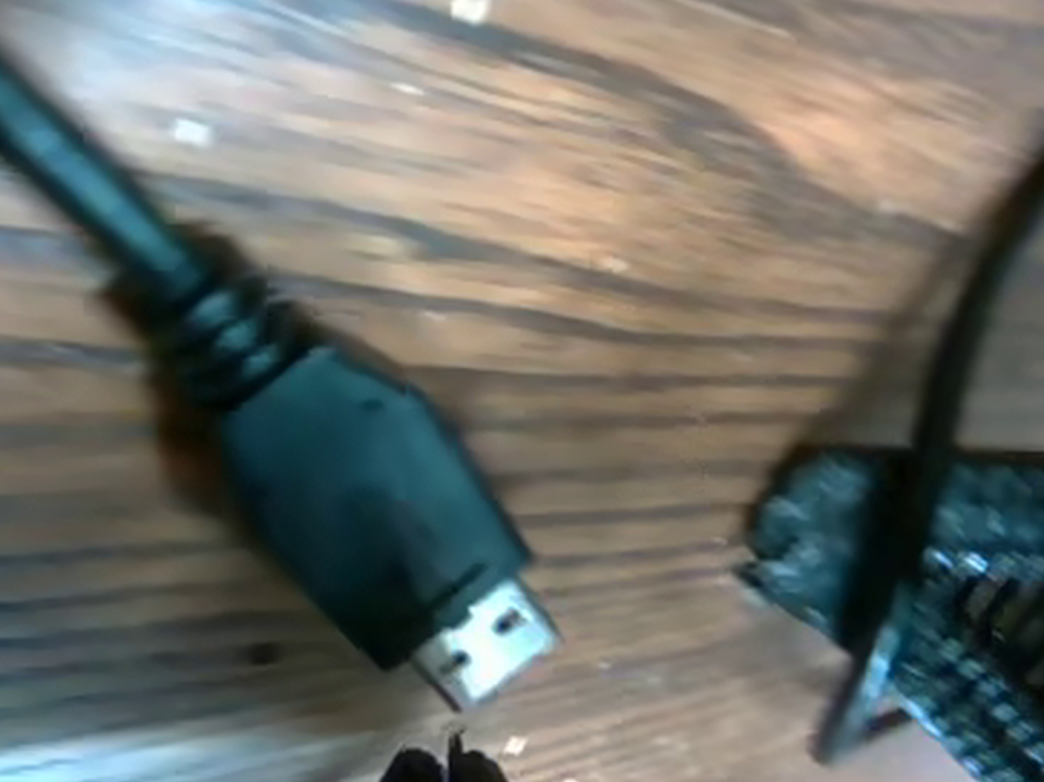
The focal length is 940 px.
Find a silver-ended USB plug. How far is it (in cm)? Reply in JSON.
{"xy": [481, 651], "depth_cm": 8.8}
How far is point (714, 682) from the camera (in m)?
0.138
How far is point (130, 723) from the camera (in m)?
0.081
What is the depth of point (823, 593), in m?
0.117
